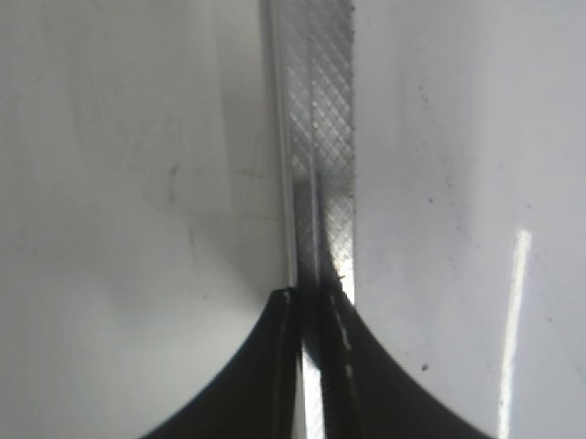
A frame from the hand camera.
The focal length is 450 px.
**Question:** Give the depth of the patterned metal rail located at <321, 164> relative to the camera. (in m)
**Answer:** 0.106 meters.

**Question:** How far is the patterned metal rail located at <321, 164> from the spot at <540, 314> (m)?
**Answer:** 0.088 meters.

**Question:** How far away does the spot at <55, 291> sit from the point where this was shot (m)?
**Answer:** 0.114 meters.

**Question:** What depth would a depth sensor at the camera report for the spot at <515, 165> (m)?
**Answer:** 0.125 meters.

**Question:** Next: the spot at <438, 339> or the spot at <130, 57>, which is closer to the camera?
**Answer:** The spot at <130, 57>.

